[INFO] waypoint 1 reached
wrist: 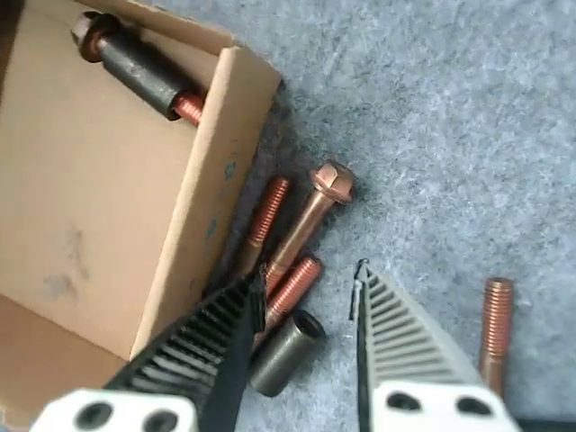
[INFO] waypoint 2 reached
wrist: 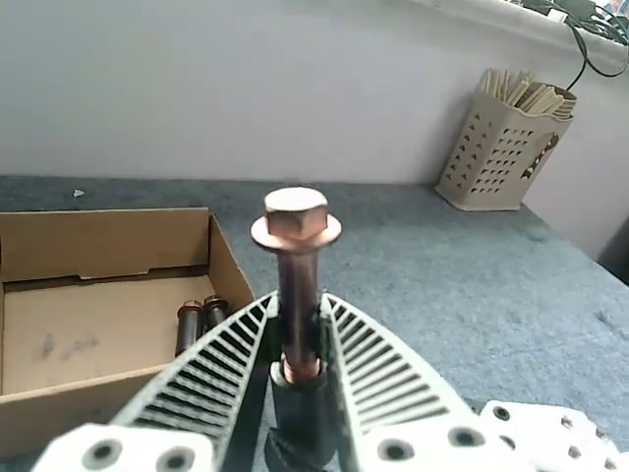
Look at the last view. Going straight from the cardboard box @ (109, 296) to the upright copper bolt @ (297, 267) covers 27.6 cm.
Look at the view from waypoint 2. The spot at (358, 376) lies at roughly 9.4 cm from the camera.
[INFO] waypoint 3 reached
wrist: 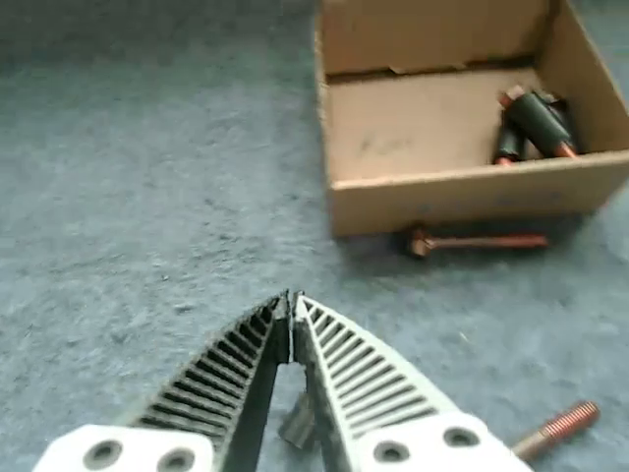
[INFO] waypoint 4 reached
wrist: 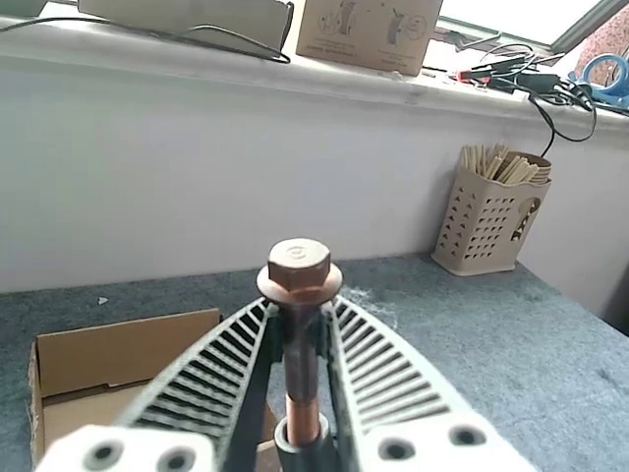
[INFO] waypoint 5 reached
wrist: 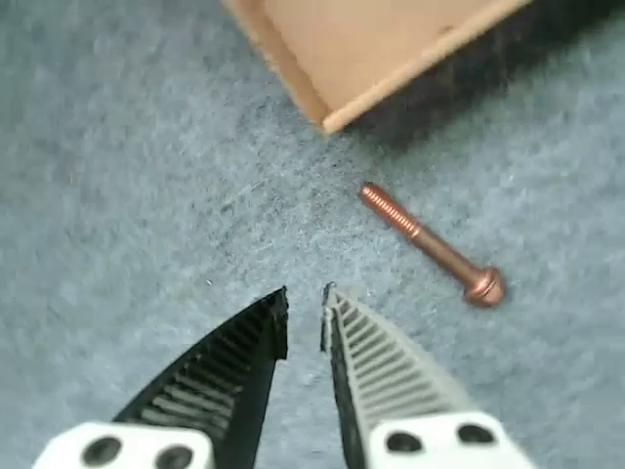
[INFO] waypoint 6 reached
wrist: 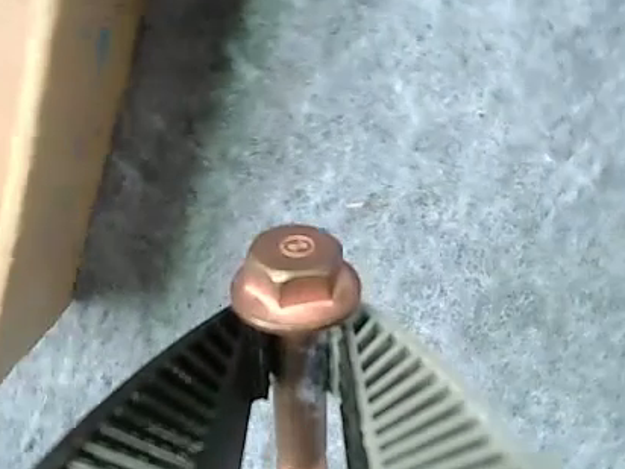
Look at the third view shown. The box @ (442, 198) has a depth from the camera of 22.2 cm.
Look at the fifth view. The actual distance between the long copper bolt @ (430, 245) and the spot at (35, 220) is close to 19.2 cm.
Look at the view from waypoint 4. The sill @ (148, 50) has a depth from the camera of 38.5 cm.
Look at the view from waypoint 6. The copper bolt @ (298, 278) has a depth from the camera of 11.3 cm.
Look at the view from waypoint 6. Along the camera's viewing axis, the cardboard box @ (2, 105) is 19.0 cm out.
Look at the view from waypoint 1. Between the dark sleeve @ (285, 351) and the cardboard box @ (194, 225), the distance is 6.7 cm.
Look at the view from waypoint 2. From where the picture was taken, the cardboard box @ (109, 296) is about 33.8 cm away.
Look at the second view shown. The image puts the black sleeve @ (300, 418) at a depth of 13.0 cm.
